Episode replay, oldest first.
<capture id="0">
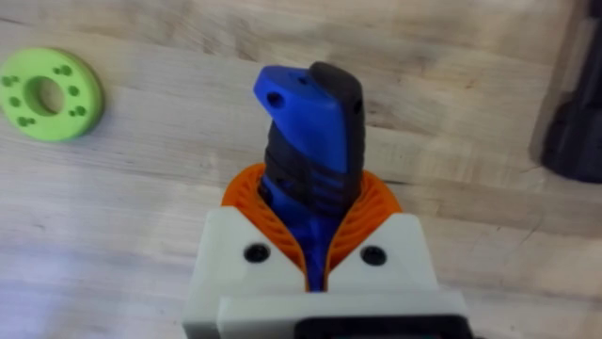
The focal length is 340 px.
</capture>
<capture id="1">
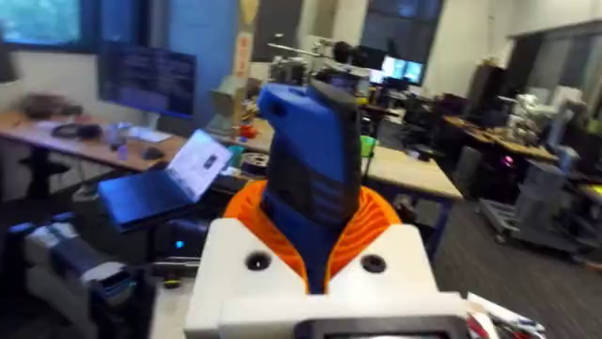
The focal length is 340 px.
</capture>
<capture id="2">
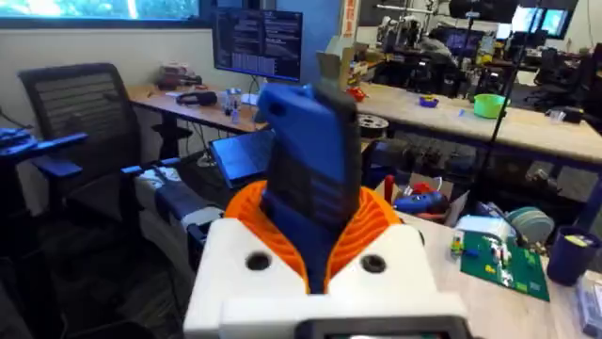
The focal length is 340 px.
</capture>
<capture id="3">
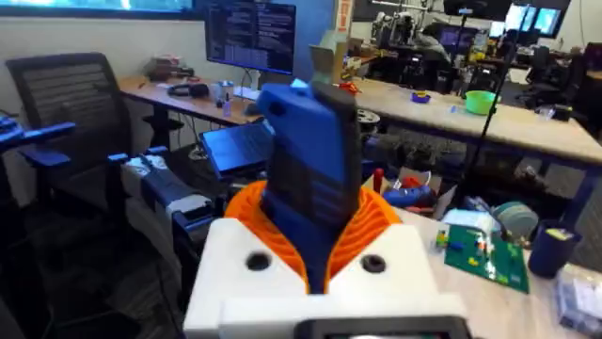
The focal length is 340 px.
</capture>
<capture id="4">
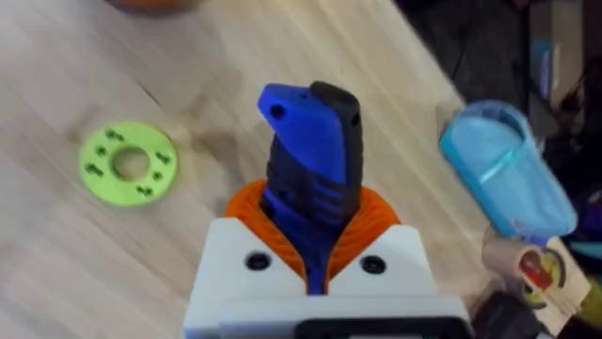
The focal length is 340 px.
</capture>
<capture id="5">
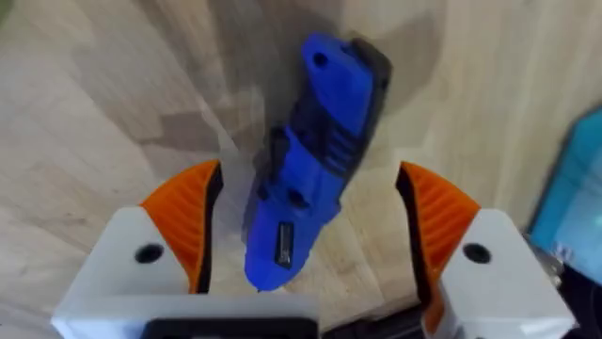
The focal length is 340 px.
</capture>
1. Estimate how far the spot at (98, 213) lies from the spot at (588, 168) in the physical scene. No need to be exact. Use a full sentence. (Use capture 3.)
The estimated distance from the spot at (98, 213) to the spot at (588, 168) is 241 cm.
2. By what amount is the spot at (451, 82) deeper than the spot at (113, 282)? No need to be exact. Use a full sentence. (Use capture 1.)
Compared with the spot at (113, 282), the spot at (451, 82) is farther from the lens by 639 cm.
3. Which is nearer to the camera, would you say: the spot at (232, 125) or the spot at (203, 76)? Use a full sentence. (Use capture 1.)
Of the spot at (203, 76) and the spot at (232, 125), the one nearer the lens is the spot at (232, 125).
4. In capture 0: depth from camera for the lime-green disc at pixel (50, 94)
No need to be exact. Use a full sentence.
The range from the camera to the lime-green disc at pixel (50, 94) is 35 cm.
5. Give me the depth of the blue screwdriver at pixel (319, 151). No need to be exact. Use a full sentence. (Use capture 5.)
The blue screwdriver at pixel (319, 151) is at a depth of 17 cm.
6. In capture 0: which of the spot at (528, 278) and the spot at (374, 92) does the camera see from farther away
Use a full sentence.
Seen from the camera, of the spot at (528, 278) and the spot at (374, 92) the further one is the spot at (528, 278).
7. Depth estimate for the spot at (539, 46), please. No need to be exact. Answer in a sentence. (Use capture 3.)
The distance between the camera and the spot at (539, 46) comes out to 631 cm.
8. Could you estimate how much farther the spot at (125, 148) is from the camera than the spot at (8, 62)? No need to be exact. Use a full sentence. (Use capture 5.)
The camera's distance to the spot at (125, 148) is greater than its distance to the spot at (8, 62) by 5 cm.
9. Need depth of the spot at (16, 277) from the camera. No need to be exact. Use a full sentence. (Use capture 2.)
Measured from the camera, the spot at (16, 277) is 115 cm away.
